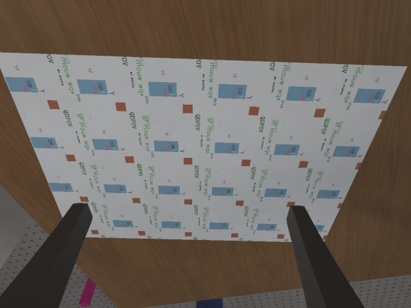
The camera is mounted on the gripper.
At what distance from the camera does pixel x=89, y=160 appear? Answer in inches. The camera is 9.9 inches from pixel x=89, y=160.
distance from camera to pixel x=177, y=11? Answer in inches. I'd estimate 7.0 inches.
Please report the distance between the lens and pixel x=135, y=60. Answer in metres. Maybe 0.197 metres.
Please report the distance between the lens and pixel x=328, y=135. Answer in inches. The camera is 9.2 inches from pixel x=328, y=135.
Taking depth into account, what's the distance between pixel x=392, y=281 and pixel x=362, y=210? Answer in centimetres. It's about 227.5 centimetres.
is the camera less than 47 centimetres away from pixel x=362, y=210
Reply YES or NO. YES
